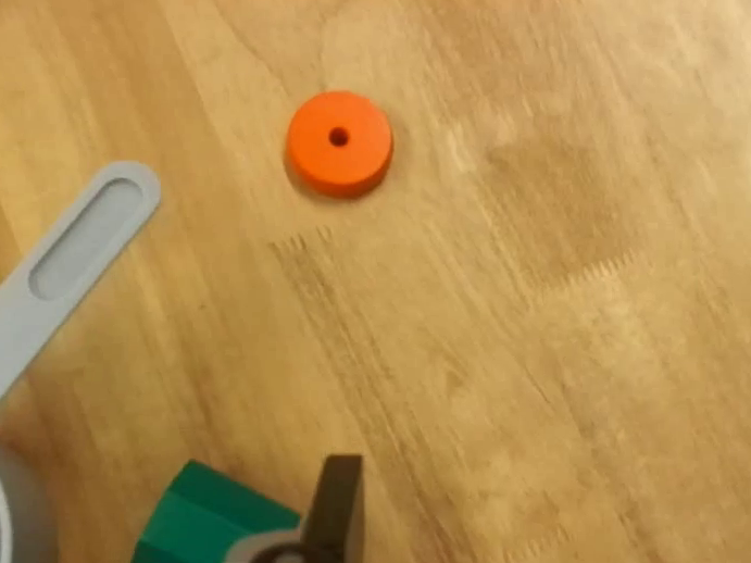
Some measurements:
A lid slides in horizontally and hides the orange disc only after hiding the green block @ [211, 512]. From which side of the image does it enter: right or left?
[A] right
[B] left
B
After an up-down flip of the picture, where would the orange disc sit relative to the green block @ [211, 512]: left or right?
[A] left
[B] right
B
